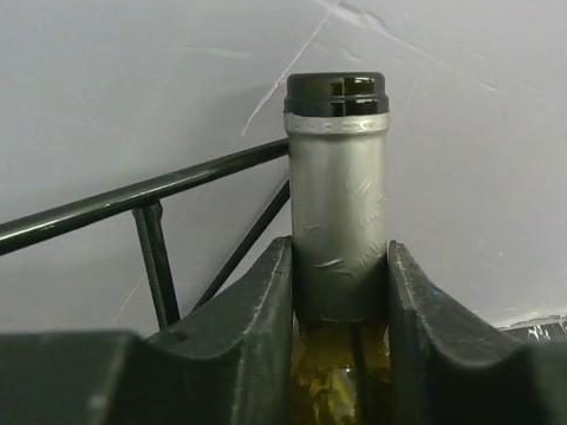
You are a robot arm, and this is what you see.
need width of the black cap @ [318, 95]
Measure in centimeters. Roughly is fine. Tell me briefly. The width of the black cap @ [318, 95] is 1 cm.
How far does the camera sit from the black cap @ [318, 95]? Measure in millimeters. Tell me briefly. Seen from the camera, the black cap @ [318, 95] lies at a depth of 108 mm.
